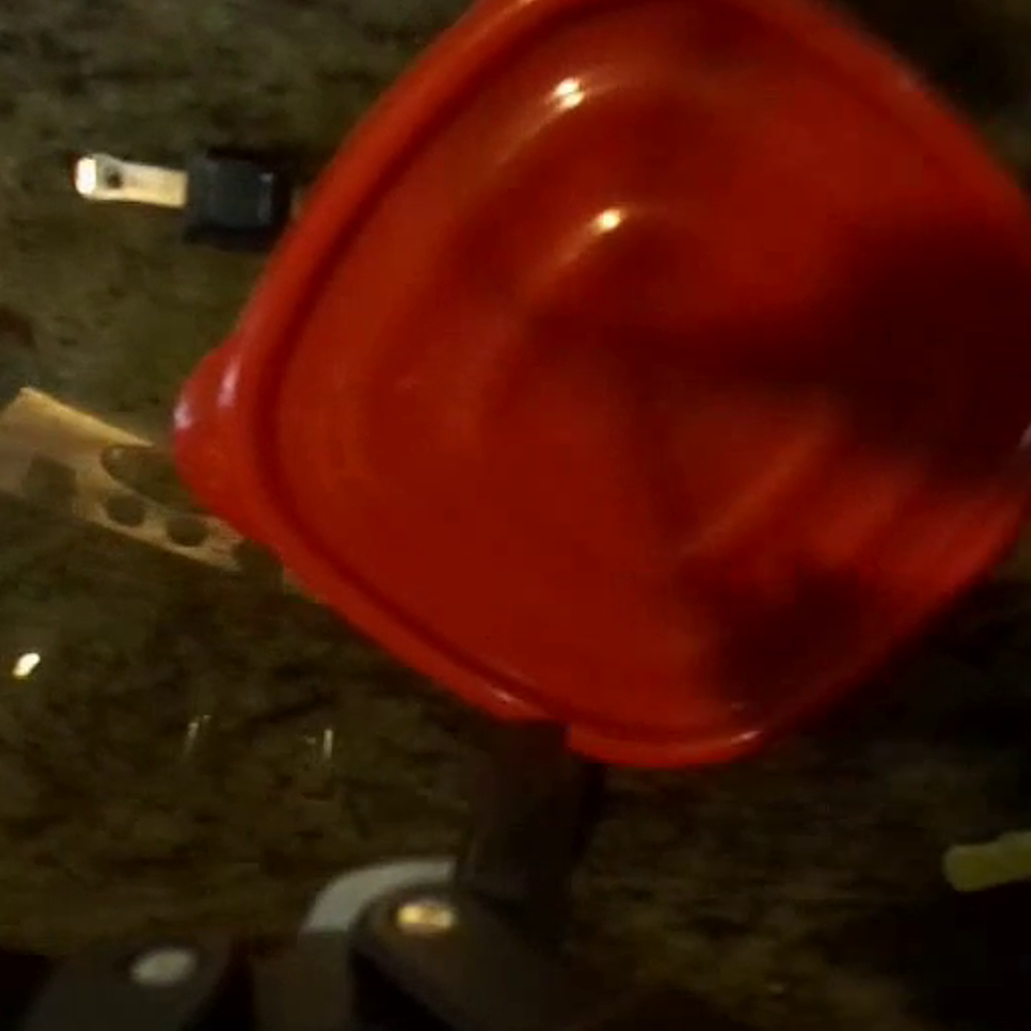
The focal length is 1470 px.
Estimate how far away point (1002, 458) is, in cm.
30.8
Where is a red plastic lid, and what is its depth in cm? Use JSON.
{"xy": [636, 396], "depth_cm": 29.8}
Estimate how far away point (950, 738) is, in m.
0.361
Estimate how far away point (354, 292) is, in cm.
27.8
